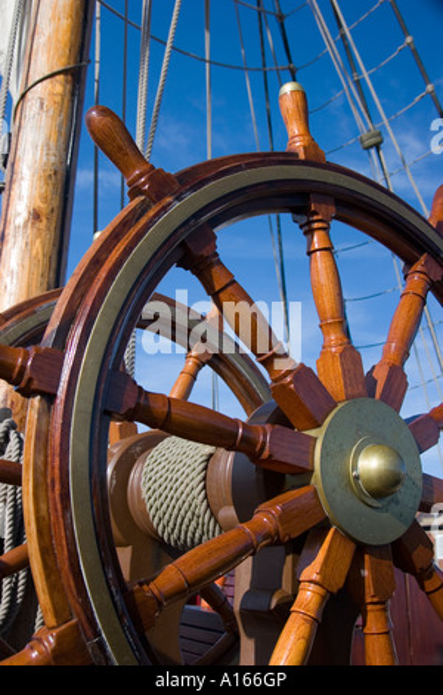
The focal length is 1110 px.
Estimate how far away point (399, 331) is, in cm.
221.4
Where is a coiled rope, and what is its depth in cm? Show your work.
Pixel: (179, 493)
Edges: (170, 436), (188, 549)
Size in the image = √((188 - 170)² + (549 - 436)²) = 114 px
Actual size ≈ 22.8 cm
Distance = focal length × actual size / size in the image = 1110 × 22.8 / 114 = 222.0 cm
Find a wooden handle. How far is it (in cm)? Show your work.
Pixel: (115, 142)
Edges: (90, 108), (142, 175)
Size in the image = √((142 - 90)² + (175 - 108)²) = 85 px
Actual size ≈ 14.6 cm
Distance = focal length × actual size / size in the image = 1110 × 14.6 / 85 = 190.7 cm
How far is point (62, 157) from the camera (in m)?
3.207
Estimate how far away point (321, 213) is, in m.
2.110
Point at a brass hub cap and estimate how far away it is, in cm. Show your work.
Pixel: (368, 470)
Edges: (356, 399), (380, 543)
Size in the image = √((380 - 356)² + (543 - 399)²) = 146 px
Actual size ≈ 25.3 cm
Distance = focal length × actual size / size in the image = 1110 × 25.3 / 146 = 192.3 cm
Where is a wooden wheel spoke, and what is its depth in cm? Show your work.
Pixel: (324, 263)
Edges: (291, 83), (344, 399)
Size in the image = √((344 - 291)² + (399 - 83)²) = 320 px
Actual size ≈ 60.6 cm
Distance = focal length × actual size / size in the image = 1110 × 60.6 / 320 = 210.2 cm
